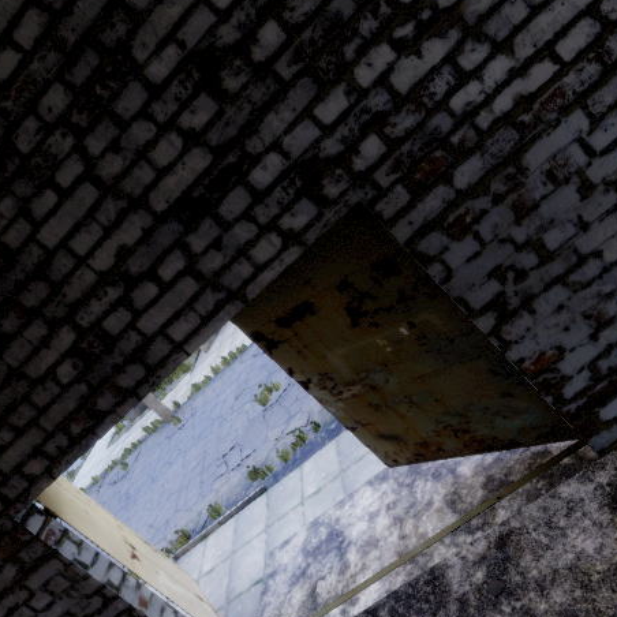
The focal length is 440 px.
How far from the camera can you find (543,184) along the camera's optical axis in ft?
13.3

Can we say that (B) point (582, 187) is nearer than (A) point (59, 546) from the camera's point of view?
Yes

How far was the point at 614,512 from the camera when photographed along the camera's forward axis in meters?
4.85

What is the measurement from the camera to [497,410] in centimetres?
566

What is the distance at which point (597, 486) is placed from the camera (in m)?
5.11

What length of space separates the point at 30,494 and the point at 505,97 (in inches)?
256

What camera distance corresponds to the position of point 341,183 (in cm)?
393

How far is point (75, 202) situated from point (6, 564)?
4788 millimetres

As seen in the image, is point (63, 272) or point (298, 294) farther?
point (298, 294)

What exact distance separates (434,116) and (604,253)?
2077 millimetres

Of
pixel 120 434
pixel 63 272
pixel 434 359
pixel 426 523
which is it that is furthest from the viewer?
pixel 120 434

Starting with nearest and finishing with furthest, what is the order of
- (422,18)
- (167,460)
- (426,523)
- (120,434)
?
(422,18) → (426,523) → (167,460) → (120,434)

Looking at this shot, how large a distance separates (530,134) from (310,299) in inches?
111

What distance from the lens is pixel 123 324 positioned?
4334 millimetres

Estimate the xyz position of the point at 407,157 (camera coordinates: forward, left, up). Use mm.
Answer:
(3883, -863, 1361)

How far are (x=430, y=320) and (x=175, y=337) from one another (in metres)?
2.78

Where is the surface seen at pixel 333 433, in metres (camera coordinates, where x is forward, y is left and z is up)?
(9.85, -0.47, -2.62)

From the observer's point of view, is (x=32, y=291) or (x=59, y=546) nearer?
(x=32, y=291)

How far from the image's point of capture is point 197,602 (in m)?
7.39

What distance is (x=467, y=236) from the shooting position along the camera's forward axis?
4199mm

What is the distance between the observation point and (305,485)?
9302 mm

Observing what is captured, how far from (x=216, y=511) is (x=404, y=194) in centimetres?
941

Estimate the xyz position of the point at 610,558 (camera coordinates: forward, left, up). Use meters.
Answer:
(4.62, -2.75, -2.27)
